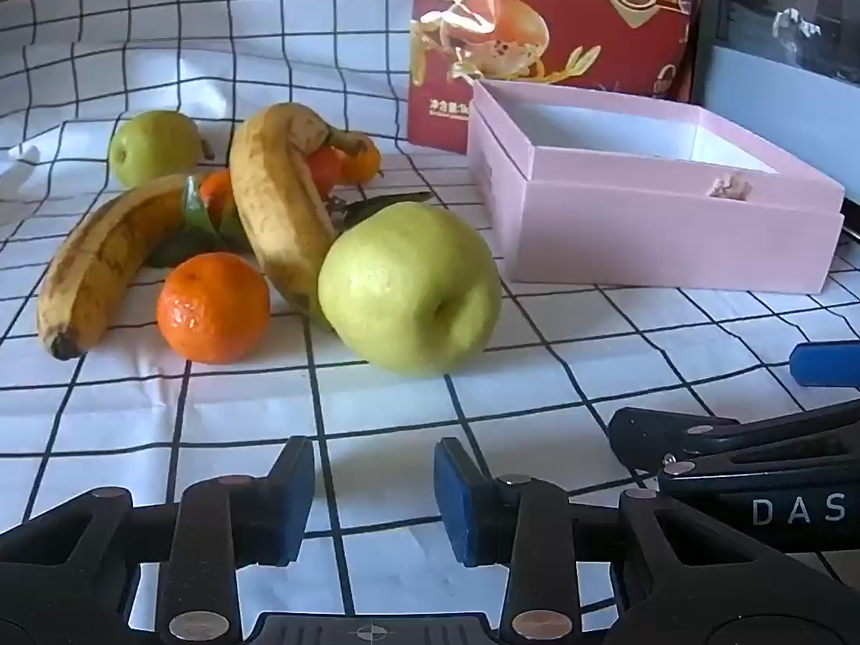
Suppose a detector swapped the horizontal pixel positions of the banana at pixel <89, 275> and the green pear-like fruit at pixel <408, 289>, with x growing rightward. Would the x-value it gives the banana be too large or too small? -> Too large
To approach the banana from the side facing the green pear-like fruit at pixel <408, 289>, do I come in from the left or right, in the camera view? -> Right
